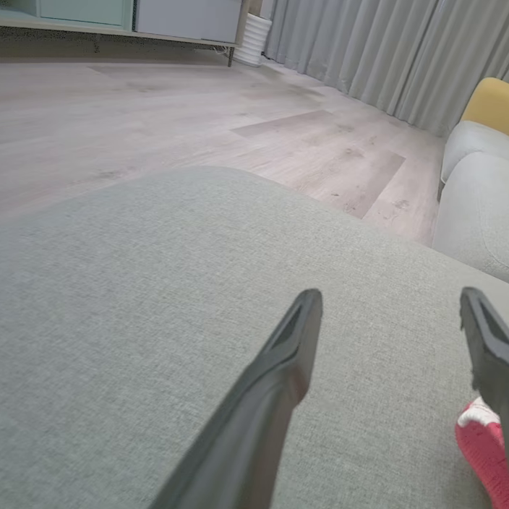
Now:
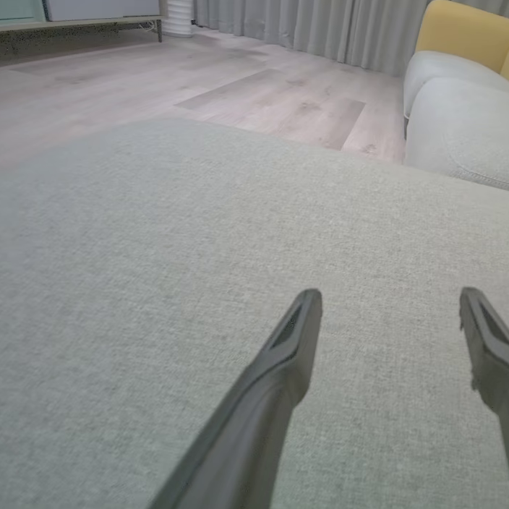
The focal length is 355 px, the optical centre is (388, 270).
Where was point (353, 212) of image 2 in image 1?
[392, 315]
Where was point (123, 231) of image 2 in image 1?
[175, 307]
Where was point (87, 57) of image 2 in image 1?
[160, 69]
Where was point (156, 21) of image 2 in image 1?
[230, 47]
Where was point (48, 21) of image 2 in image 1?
[133, 31]
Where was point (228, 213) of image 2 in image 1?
[275, 300]
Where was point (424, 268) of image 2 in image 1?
[454, 395]
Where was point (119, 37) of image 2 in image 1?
[193, 56]
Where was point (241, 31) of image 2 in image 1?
[304, 70]
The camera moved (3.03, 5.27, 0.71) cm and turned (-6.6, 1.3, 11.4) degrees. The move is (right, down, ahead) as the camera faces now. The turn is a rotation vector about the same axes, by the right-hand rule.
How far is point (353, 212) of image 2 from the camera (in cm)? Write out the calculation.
Match in image 1: (392, 315)
Lens distortion: small
With the camera's turn undone = (392, 315) rotated by (6.6, -1.3, -11.4) degrees = (389, 273)
Disparity in y = 273 − 212 = 61 px
Pixels from centre = 273 − 270 = 3 px
Depth = (focal length × move down − pixels from centre × move ahead) ÷ disparity = (355 × 5.27 − 3 × 0.71) ÷ 61 = (1870.85 − 2.13) ÷ 61 = 1868.72 ÷ 61 = 30.6 cm
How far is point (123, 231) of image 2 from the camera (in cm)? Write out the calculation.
Match in image 1: (175, 307)
Lens distortion: too large to triangulate
Depth ≈ 23.1 cm
